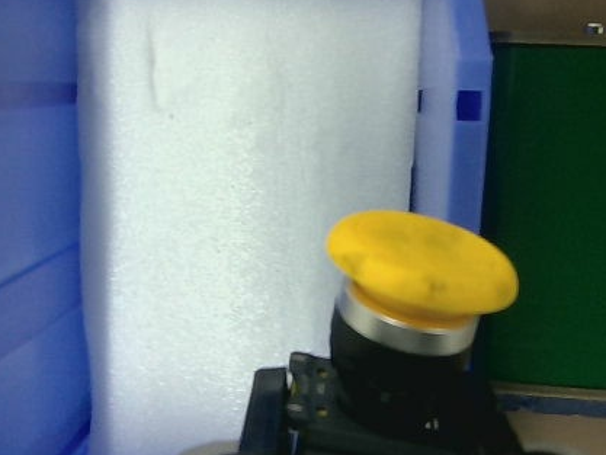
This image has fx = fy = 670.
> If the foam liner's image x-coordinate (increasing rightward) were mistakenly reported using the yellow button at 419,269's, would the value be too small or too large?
too large
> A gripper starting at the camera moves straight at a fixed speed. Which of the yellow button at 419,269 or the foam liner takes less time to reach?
the yellow button
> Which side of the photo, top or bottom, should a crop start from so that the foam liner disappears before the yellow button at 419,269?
top
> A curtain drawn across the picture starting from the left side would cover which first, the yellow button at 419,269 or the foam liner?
the foam liner
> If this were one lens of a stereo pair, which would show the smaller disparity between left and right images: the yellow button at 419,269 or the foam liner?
the foam liner
